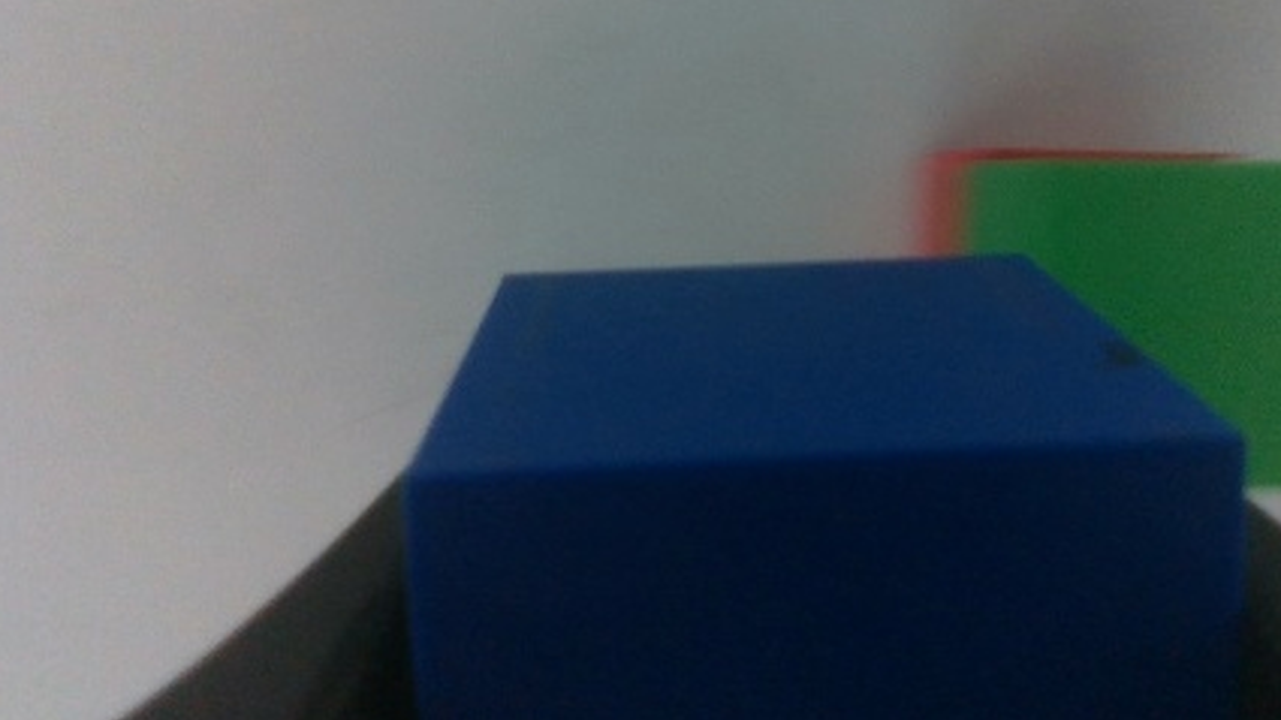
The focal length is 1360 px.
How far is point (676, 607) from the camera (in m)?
0.090
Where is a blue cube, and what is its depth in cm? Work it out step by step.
Position in the image: (821, 495)
Endpoints: (405, 497), (1240, 491)
Size in the image = √((1240 − 405)² + (497 − 491)²) = 835 px
Physical size ≈ 5.8 cm
Distance from the camera = focal length × physical size ÷ size in the image = 1360 × 5.8 ÷ 835 = 9.4 cm
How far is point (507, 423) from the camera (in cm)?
10.5
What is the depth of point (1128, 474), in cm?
10.3
